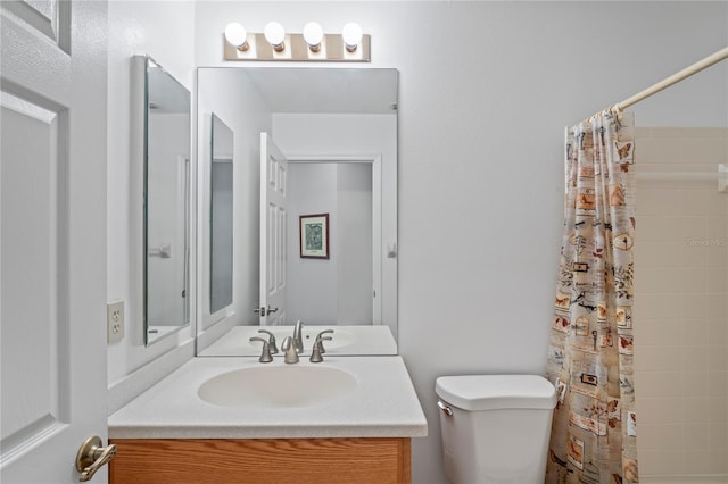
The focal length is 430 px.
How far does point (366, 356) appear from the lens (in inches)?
67.2

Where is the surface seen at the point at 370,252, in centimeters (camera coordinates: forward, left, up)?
(172, -2, -4)

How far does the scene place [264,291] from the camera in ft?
5.60

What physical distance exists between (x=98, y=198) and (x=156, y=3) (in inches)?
36.1

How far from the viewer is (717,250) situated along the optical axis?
1815 mm

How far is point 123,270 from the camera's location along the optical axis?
4.00 ft

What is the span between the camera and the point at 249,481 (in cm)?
111

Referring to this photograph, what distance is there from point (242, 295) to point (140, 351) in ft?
1.56

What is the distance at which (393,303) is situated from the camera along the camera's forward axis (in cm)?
172

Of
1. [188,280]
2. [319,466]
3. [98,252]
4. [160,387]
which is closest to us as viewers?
[98,252]

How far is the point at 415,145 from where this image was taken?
1.72 meters

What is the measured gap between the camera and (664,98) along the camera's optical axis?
1790 millimetres

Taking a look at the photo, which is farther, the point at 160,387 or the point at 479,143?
the point at 479,143

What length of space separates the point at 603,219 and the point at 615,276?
0.68ft

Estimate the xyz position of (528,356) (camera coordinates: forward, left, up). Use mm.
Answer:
(1740, -658, -457)

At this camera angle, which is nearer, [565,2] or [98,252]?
[98,252]

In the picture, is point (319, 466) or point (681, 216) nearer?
point (319, 466)

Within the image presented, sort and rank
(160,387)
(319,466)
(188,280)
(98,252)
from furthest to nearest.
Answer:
(188,280)
(160,387)
(319,466)
(98,252)

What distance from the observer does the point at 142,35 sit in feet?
4.32

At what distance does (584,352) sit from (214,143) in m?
1.59

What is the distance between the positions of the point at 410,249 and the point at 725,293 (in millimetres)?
1341

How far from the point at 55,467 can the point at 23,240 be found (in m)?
0.36

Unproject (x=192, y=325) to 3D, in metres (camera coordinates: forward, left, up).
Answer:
(1.66, 0.65, -0.32)
